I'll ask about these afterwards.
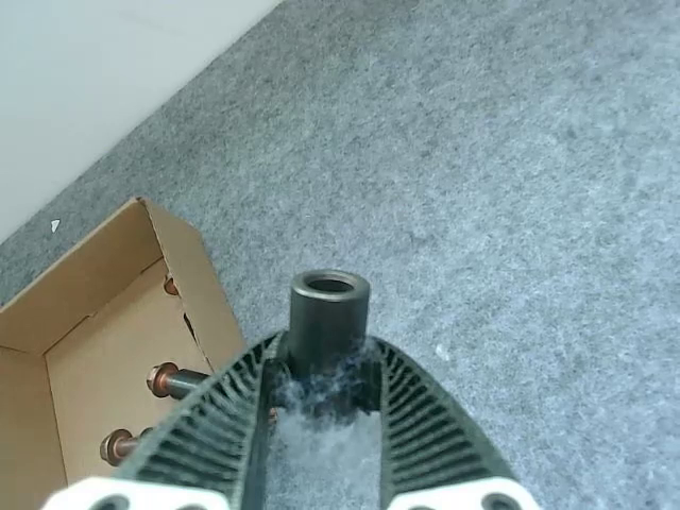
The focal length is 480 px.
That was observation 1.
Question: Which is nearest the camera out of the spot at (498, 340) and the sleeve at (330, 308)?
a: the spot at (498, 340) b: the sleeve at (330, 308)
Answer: b: the sleeve at (330, 308)

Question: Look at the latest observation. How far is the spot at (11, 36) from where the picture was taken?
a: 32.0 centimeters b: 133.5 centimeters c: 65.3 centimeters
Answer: a: 32.0 centimeters

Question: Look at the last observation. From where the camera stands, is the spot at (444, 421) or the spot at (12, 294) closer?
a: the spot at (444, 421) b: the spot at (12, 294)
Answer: a: the spot at (444, 421)

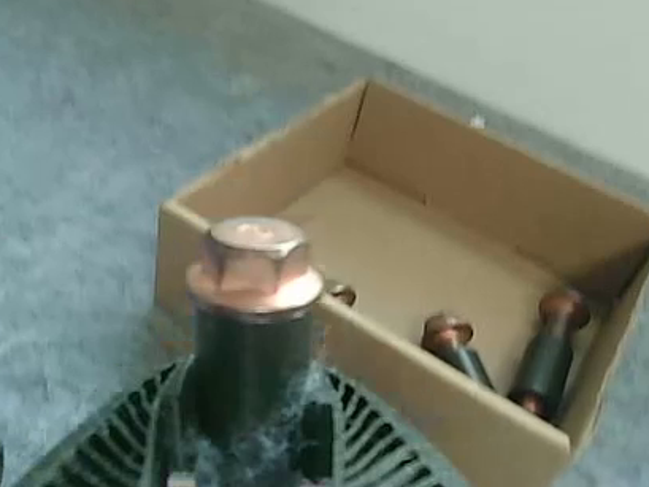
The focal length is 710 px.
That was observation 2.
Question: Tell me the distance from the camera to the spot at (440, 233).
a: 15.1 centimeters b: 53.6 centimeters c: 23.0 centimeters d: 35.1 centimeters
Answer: d: 35.1 centimeters

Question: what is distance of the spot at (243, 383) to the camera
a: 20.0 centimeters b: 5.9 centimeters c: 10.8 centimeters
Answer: c: 10.8 centimeters

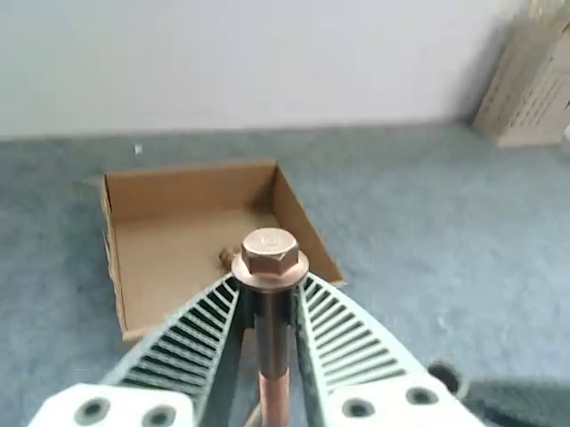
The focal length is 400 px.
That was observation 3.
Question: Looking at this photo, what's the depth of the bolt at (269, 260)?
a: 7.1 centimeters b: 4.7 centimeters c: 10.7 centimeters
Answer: c: 10.7 centimeters

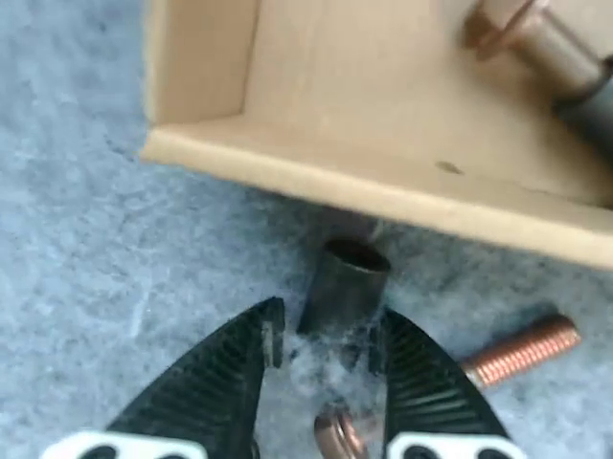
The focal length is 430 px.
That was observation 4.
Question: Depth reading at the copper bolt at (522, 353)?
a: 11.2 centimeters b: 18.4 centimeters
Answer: a: 11.2 centimeters

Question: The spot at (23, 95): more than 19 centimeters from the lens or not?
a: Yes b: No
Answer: b: No

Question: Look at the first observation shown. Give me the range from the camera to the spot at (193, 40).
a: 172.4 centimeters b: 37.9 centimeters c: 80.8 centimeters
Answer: b: 37.9 centimeters

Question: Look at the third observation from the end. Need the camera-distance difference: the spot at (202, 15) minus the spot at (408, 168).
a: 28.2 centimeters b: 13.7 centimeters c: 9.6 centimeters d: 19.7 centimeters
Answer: b: 13.7 centimeters

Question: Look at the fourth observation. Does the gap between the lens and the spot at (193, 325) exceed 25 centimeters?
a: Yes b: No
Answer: b: No

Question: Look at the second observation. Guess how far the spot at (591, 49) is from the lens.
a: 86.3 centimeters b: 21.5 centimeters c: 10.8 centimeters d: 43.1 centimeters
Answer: d: 43.1 centimeters

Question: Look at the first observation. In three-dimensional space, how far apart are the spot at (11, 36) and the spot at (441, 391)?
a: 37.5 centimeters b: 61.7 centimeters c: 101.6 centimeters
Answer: a: 37.5 centimeters

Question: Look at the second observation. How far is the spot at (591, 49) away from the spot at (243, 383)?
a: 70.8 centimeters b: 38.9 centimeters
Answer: b: 38.9 centimeters

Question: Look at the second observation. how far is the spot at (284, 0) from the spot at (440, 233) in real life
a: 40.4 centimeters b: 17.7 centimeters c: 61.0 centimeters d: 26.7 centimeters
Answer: d: 26.7 centimeters

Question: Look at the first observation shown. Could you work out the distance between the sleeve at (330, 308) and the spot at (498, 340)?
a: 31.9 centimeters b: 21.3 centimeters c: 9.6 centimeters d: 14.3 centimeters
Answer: d: 14.3 centimeters

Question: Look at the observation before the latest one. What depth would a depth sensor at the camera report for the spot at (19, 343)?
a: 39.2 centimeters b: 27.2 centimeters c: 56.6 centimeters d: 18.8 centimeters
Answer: b: 27.2 centimeters

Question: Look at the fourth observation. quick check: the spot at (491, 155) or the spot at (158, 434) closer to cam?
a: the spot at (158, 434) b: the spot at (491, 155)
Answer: a: the spot at (158, 434)

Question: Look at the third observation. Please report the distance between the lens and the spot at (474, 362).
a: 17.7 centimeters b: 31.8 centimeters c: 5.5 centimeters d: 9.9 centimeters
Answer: b: 31.8 centimeters

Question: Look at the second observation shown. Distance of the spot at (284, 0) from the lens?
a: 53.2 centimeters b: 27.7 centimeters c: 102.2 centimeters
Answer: a: 53.2 centimeters

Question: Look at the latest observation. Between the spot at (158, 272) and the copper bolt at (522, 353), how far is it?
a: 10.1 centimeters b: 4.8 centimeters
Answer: a: 10.1 centimeters

